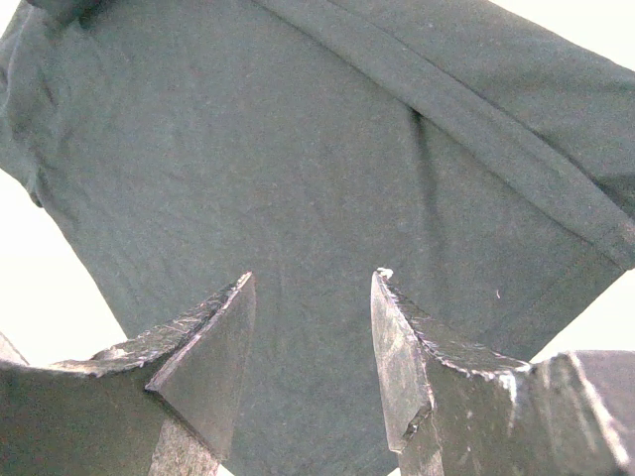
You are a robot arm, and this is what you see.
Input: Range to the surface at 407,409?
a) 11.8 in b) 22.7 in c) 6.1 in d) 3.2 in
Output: d)
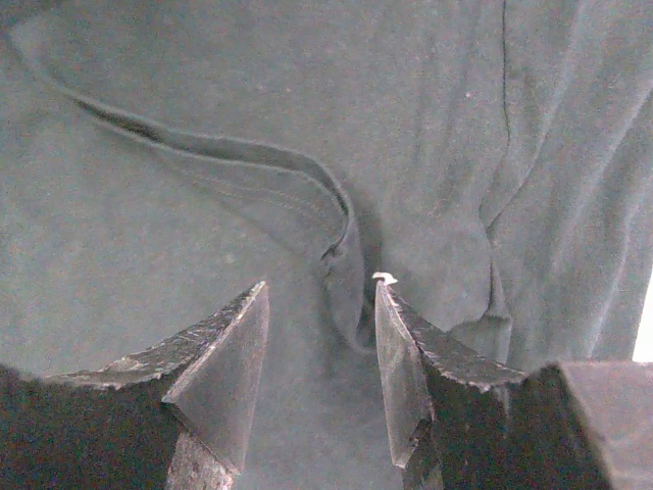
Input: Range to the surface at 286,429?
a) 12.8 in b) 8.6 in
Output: b)
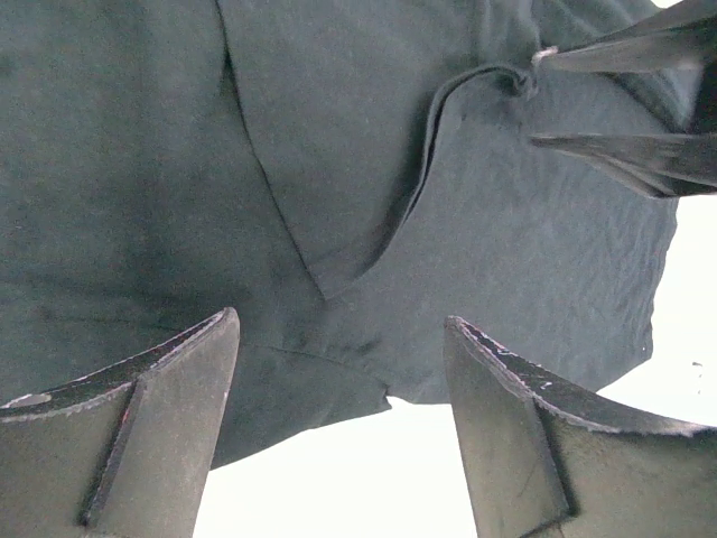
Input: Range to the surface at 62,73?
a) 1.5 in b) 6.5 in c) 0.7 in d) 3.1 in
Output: b)
